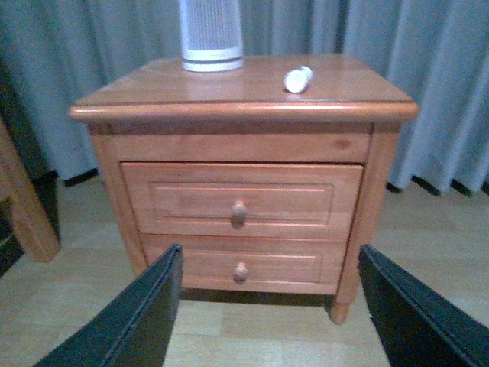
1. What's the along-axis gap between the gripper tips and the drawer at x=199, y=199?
about 35.8 cm
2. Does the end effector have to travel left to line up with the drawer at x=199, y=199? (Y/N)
Y
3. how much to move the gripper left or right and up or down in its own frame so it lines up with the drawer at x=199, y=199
left by 8.5 cm, down by 20.5 cm
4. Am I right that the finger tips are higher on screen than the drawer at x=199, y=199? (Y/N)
N
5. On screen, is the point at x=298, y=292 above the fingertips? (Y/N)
N
